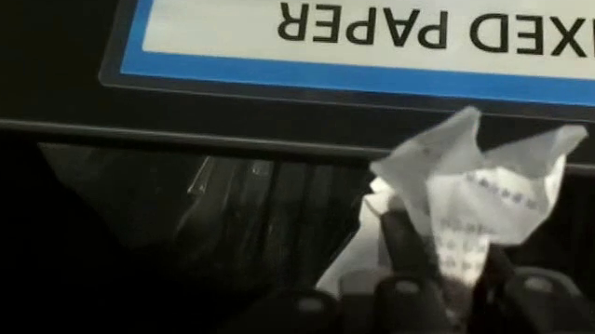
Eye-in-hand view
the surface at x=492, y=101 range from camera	25.5 centimeters.
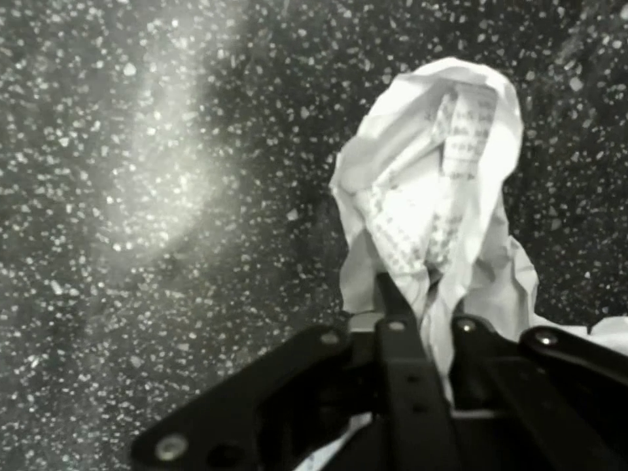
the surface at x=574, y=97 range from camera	15.3 centimeters.
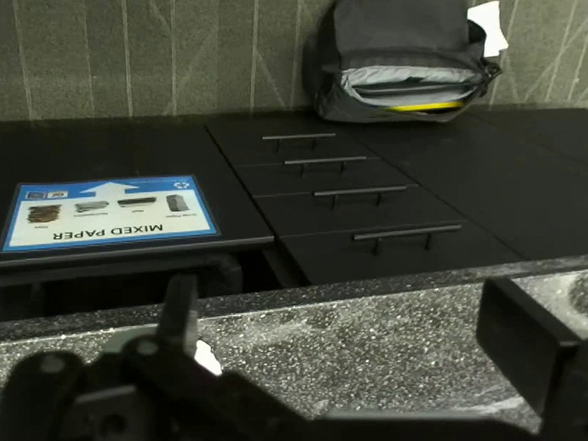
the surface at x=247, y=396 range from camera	9.1 centimeters.
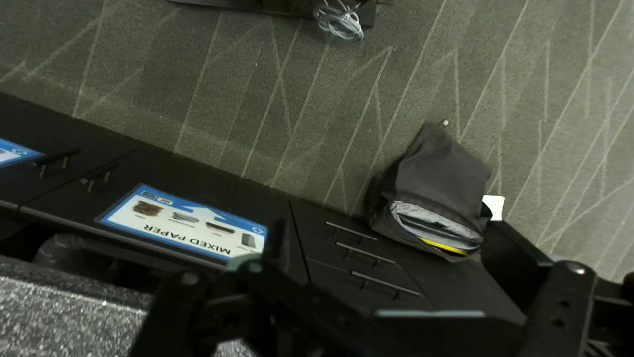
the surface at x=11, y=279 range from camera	36.5 centimeters.
